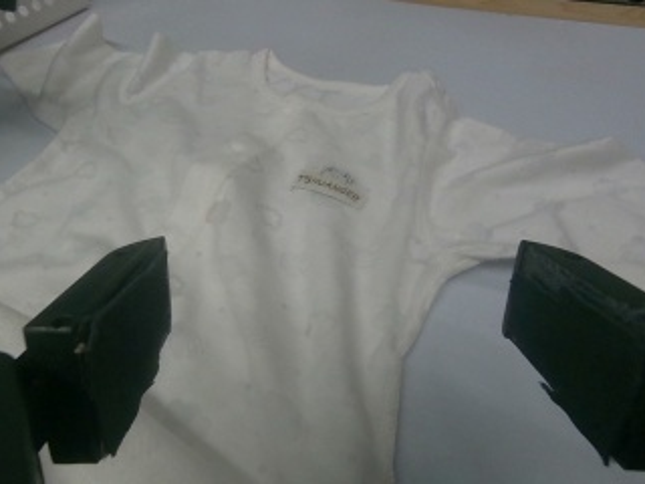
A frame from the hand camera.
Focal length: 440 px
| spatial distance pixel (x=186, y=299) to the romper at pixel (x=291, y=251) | 54mm |
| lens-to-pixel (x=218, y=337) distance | 181mm |
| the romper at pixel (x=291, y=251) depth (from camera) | 211mm |
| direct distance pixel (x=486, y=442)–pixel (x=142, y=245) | 133mm |
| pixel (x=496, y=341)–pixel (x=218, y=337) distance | 112mm |
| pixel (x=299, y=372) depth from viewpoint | 169mm |
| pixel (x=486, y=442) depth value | 153mm |
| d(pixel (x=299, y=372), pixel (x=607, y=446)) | 114mm |
